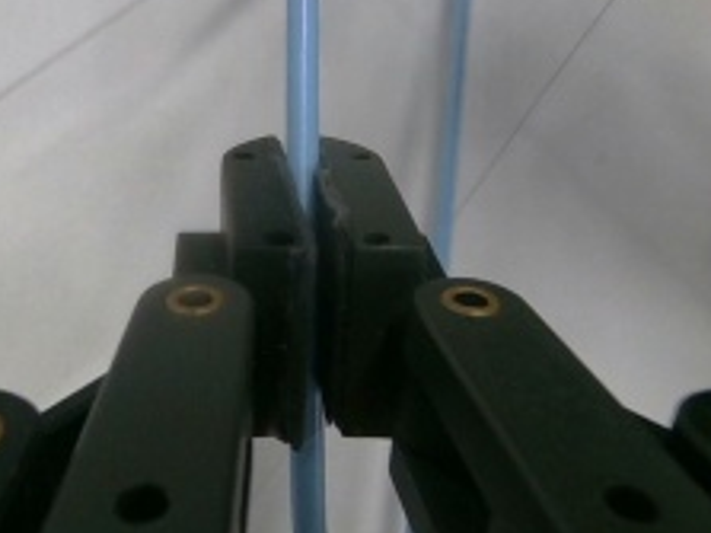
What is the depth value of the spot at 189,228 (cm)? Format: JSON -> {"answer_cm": 14.4}
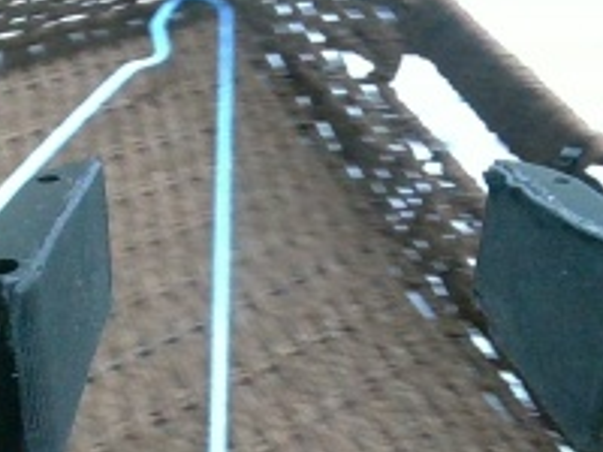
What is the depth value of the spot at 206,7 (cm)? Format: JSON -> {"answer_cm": 37.2}
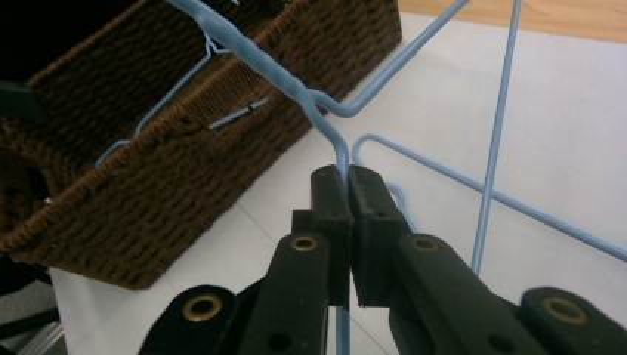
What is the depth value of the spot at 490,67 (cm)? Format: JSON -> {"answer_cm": 28.7}
